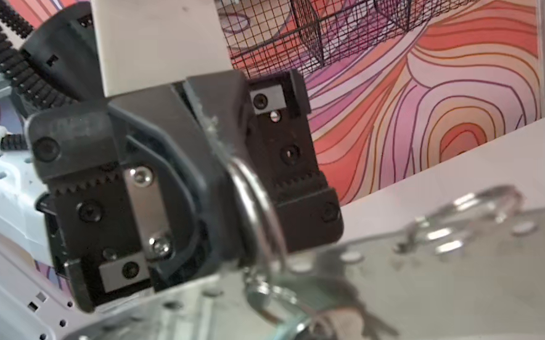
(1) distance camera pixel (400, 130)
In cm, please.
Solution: 74.1 cm.
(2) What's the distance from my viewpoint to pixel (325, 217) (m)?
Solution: 0.156 m.
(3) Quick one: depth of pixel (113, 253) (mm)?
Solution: 155 mm.
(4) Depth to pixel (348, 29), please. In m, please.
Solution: 0.628 m.
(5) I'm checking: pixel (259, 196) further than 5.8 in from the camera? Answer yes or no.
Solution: No.
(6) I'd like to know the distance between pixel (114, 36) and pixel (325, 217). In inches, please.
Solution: 3.9 in.
